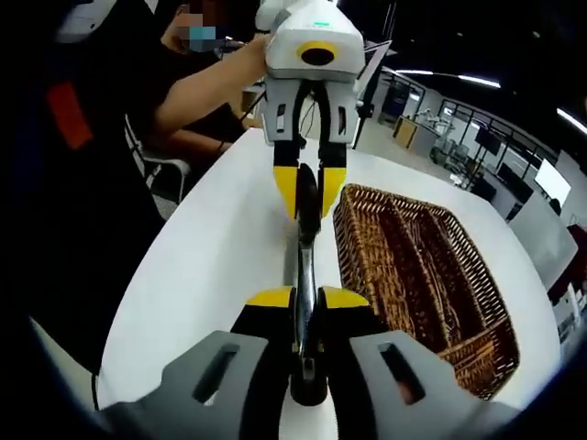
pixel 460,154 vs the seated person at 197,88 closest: the seated person at 197,88
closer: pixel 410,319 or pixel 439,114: pixel 410,319
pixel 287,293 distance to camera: 10 centimeters
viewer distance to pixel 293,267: 21 centimeters
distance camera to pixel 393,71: 448 centimeters
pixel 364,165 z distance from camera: 51 centimeters
